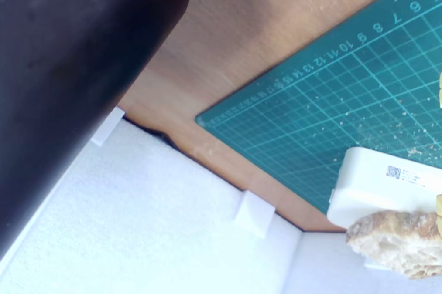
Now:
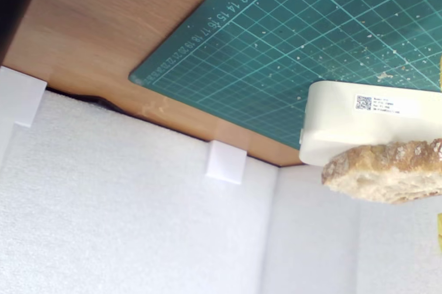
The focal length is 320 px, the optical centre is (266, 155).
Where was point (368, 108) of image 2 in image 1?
[397, 177]
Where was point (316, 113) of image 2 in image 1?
[349, 173]
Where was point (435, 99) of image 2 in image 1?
out of view
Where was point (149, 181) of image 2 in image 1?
[183, 214]
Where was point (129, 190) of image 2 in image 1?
[165, 218]
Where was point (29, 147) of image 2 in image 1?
[94, 161]
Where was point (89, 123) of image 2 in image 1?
[148, 153]
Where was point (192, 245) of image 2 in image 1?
[206, 287]
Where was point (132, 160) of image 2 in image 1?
[174, 191]
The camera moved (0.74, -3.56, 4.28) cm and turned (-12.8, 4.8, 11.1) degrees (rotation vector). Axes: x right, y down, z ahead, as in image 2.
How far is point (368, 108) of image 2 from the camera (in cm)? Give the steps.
Match in image 1: (397, 177)
Lens distortion: small
Corrected for the turn = (397, 177) rotated by (12.8, -4.8, -11.1) degrees = (364, 83)
Disparity in y = 83 - 108 = -25 px
Pixels from centre = 83 - 155 = -72 px
Depth = (focal length * move down - pixels from centre * move ahead) / disparity = (320 * (-3.56) - (-72) * 4.28) / (-25) = (-1139.2 - (-308.16)) / (-25) = -831.04 / (-25) = 33.2 cm
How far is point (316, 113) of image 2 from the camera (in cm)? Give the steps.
Match in image 1: (349, 173)
Lens distortion: small
Corrected for the turn = (349, 173) rotated by (12.8, -4.8, -11.1) degrees = (317, 88)
Disparity in y = 88 - 113 = -25 px
Pixels from centre = 88 - 155 = -67 px
Depth = (focal length * move down - pixels from centre * move ahead) / disparity = (320 * (-3.56) - (-67) * 4.28) / (-25) = (-1139.2 - (-286.76)) / (-25) = -852.44 / (-25) = 34.1 cm
